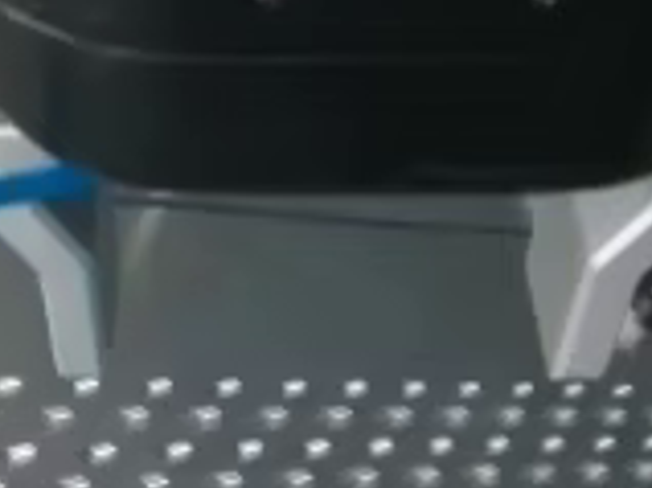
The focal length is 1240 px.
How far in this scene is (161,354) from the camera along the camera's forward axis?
32.0 centimetres

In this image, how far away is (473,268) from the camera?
1.342ft

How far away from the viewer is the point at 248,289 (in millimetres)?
353

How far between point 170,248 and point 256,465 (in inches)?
2.98

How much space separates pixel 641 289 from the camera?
43.4 centimetres

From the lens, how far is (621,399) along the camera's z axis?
0.392 metres

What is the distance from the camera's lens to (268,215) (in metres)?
0.383

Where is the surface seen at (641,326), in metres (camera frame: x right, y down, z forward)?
(0.104, 0.027, 0.420)

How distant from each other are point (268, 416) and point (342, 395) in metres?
0.025

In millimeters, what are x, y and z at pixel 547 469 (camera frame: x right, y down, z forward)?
(62, 64, 355)

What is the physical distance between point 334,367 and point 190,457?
61mm

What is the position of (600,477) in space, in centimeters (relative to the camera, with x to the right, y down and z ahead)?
(7.9, 6.8, 36.5)

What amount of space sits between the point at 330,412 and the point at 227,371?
0.030 m

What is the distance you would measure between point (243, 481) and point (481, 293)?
0.425ft

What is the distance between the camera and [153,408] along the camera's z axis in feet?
1.002

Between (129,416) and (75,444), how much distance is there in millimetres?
18

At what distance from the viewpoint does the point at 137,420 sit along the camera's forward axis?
300 millimetres

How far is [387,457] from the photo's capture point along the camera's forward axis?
329 mm
